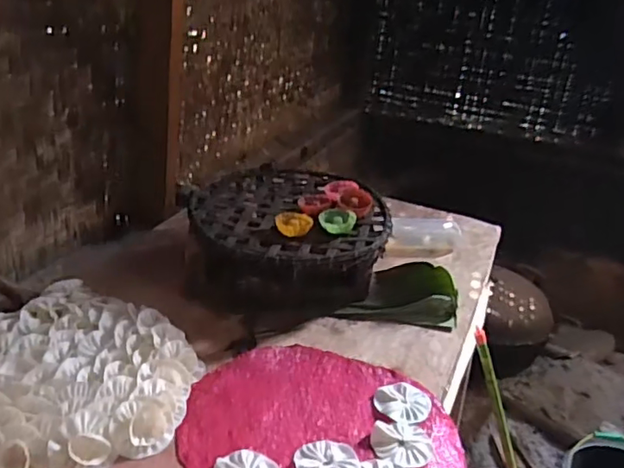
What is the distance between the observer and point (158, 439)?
70.6 centimetres

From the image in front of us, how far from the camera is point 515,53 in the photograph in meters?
2.276

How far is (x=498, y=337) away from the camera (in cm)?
189.4

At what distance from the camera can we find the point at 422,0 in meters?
2.376

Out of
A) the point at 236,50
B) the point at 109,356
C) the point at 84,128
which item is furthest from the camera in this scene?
the point at 236,50

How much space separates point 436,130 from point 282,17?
840 millimetres

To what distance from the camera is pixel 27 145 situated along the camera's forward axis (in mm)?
1075

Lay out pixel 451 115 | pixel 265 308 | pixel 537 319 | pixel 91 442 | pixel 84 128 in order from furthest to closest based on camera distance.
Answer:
1. pixel 451 115
2. pixel 537 319
3. pixel 84 128
4. pixel 265 308
5. pixel 91 442

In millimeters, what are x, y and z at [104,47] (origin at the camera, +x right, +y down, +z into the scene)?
(-411, -371, 1162)

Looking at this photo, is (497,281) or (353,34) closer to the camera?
(497,281)

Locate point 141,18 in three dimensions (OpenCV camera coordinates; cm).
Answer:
(-34.1, -43.2, 117.6)

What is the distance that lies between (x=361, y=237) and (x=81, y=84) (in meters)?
0.628

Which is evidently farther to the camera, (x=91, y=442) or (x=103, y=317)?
(x=103, y=317)

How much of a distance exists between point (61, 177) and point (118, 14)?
1.124ft

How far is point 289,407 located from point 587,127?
6.407 feet

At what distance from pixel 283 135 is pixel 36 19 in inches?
48.20

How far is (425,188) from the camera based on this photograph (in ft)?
8.017

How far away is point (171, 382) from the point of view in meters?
0.778

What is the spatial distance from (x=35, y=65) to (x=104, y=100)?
189 mm

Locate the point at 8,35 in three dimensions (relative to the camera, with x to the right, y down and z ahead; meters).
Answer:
(-0.499, -0.325, 0.961)

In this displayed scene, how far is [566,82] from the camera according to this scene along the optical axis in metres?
2.255

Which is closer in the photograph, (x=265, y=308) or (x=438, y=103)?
(x=265, y=308)

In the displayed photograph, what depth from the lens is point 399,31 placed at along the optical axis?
247.3 cm
